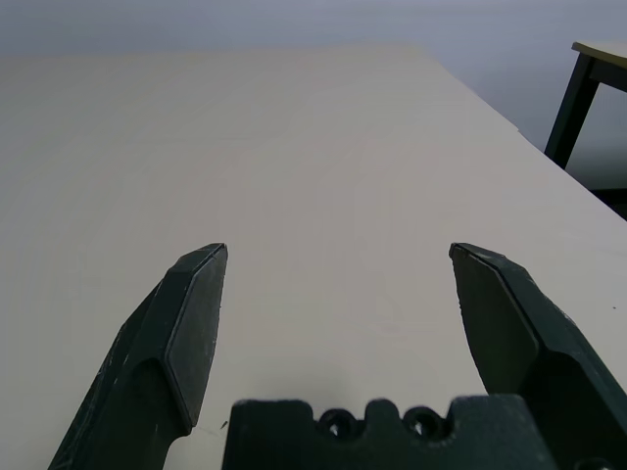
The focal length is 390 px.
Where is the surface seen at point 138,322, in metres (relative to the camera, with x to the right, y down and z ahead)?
(-0.036, 0.019, 0.084)

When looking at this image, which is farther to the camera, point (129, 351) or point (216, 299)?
point (216, 299)

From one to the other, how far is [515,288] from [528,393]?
24mm

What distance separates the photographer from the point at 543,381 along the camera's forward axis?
8.0 cm

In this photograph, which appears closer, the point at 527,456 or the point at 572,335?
the point at 527,456

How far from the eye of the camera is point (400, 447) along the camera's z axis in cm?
5.6

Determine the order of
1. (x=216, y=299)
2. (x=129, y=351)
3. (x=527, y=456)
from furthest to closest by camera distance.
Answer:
1. (x=216, y=299)
2. (x=129, y=351)
3. (x=527, y=456)

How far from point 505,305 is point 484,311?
11mm

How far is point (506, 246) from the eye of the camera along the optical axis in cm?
29.7

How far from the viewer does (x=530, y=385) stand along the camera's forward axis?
0.082 metres

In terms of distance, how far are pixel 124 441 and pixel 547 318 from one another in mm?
89

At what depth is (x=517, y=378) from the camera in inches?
3.34

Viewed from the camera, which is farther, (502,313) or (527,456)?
(502,313)

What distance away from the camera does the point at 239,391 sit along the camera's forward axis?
20.4 cm

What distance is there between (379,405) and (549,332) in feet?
0.145

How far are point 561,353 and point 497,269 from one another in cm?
3.0

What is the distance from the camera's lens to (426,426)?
0.204 ft

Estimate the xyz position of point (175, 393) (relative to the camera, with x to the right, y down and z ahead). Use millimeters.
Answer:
(-27, 33, 80)

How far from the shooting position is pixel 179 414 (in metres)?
0.083

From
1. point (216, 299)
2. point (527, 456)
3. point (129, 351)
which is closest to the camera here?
point (527, 456)

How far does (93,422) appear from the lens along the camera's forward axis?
0.208 ft

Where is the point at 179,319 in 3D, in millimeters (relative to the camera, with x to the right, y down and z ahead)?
(-28, 19, 84)
